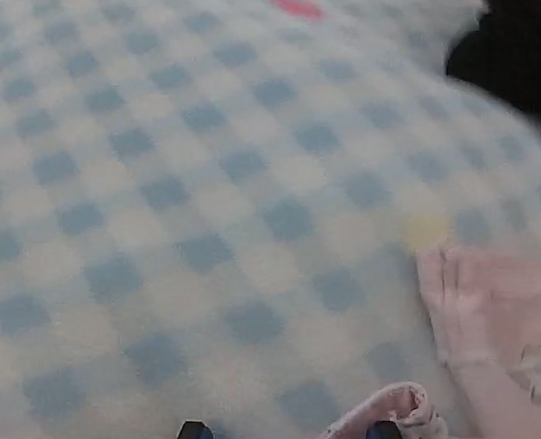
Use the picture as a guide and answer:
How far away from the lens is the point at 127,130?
181mm

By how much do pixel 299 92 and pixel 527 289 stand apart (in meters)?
0.124

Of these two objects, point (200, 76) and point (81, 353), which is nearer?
point (81, 353)

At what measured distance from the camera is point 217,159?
17.6 centimetres

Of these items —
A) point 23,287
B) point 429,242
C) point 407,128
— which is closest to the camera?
point 23,287

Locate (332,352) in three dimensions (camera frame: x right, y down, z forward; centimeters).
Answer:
(1.8, 3.8, 13.5)

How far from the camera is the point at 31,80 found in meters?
0.197

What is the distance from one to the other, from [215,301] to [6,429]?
7.2 cm

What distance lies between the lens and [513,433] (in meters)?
0.122

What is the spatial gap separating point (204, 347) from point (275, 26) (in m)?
0.181

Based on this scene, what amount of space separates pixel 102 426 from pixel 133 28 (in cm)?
19.2

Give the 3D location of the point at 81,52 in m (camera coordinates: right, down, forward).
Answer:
(-0.090, -0.084, 0.212)

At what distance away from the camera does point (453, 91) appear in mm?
234

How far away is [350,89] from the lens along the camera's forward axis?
216mm

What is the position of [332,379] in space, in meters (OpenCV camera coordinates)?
(0.018, 0.045, 0.130)

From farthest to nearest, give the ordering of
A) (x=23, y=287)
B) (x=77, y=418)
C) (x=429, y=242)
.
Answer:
(x=429, y=242), (x=23, y=287), (x=77, y=418)

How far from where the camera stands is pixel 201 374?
4.96 inches

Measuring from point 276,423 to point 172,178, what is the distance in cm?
9.2

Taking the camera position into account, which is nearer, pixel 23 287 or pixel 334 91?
pixel 23 287

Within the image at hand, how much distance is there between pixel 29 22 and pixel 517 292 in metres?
0.271

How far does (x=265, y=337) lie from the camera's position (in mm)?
136

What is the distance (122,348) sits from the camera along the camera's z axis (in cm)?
12.8

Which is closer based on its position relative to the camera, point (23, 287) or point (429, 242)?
point (23, 287)
